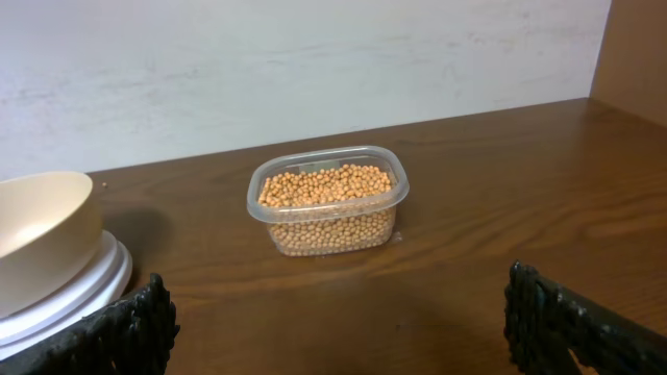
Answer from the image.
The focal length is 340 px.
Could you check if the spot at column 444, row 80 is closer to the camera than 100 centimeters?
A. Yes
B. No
A. Yes

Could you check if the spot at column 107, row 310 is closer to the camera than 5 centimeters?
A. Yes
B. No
B. No

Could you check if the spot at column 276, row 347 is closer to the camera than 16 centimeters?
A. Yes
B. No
B. No

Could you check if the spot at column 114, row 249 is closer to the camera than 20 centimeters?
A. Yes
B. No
B. No

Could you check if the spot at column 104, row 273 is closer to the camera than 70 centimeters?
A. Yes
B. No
A. Yes

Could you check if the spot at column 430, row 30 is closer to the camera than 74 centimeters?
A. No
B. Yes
B. Yes

